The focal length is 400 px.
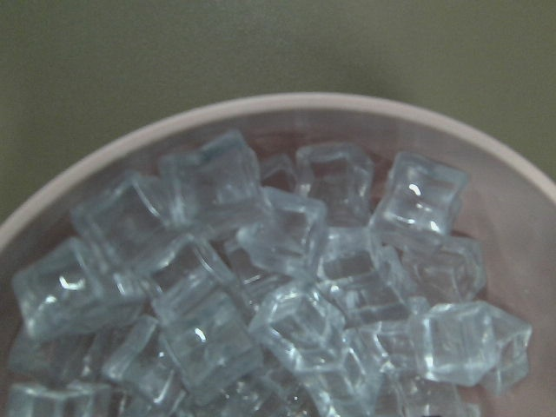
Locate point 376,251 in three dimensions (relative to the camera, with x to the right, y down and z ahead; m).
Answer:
(0.034, 0.015, 0.139)

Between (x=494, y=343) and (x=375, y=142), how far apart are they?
0.086 m

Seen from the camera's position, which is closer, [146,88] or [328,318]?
[328,318]

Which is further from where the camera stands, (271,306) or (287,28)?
(287,28)

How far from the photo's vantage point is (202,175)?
112 mm

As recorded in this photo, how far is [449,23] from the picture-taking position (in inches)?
7.48

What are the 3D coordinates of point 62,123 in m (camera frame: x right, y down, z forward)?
(-0.095, -0.037, 0.176)

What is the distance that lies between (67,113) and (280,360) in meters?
0.138

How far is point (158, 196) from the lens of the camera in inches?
4.35

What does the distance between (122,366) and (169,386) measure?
0.75 inches

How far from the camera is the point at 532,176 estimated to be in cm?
10.7

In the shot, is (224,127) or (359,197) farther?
(359,197)

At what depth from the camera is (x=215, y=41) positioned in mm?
179

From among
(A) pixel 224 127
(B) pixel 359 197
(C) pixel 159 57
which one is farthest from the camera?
(C) pixel 159 57

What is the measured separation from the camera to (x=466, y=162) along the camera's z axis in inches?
4.47

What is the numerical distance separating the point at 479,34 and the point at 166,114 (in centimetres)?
15.3

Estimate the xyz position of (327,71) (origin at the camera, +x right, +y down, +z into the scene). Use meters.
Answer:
(0.023, -0.063, 0.186)

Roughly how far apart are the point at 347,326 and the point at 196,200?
0.077 m

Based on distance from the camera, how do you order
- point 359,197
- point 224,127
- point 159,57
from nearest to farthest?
point 224,127
point 359,197
point 159,57

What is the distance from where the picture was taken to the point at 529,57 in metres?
0.197

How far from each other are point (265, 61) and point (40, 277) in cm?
12.8

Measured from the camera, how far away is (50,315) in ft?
0.376

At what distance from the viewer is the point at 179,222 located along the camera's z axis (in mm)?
117
